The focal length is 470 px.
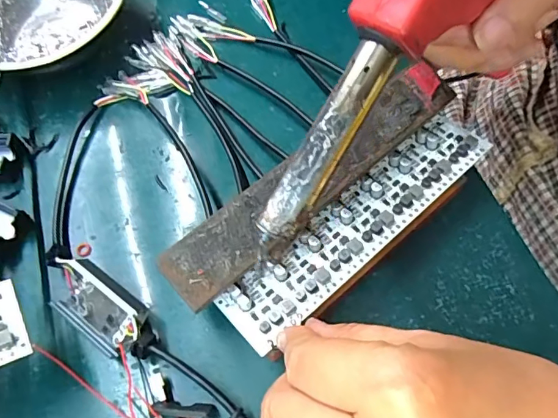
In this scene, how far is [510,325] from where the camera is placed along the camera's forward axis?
0.246 m

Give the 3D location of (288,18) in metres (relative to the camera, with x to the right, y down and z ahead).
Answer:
(0.007, -0.145, 0.358)

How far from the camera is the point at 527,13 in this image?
0.202 meters

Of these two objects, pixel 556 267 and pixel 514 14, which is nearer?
pixel 514 14

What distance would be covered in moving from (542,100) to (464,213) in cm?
11.9

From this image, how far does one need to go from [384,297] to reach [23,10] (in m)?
0.351

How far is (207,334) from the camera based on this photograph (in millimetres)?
253

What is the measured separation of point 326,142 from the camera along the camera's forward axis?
0.183 meters

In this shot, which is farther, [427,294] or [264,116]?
[264,116]

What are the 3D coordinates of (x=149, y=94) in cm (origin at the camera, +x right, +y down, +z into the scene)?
(-9.1, -8.1, 33.3)

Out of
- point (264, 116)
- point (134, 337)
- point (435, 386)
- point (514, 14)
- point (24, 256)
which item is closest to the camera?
point (435, 386)

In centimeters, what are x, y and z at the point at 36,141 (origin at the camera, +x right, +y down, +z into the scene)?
(-16.6, -4.6, 32.1)

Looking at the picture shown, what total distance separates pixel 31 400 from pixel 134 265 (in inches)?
3.35

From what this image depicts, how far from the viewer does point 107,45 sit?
13.97 inches

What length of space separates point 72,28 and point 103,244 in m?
0.188

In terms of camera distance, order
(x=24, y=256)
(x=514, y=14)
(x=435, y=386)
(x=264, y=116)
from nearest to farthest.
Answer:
1. (x=435, y=386)
2. (x=514, y=14)
3. (x=24, y=256)
4. (x=264, y=116)

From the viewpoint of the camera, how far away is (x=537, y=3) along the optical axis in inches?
7.89

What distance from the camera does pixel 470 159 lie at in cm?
26.7

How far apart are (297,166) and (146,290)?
131 millimetres

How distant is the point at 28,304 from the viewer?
0.267 metres

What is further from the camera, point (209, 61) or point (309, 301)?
point (209, 61)

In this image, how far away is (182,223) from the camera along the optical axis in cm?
28.4
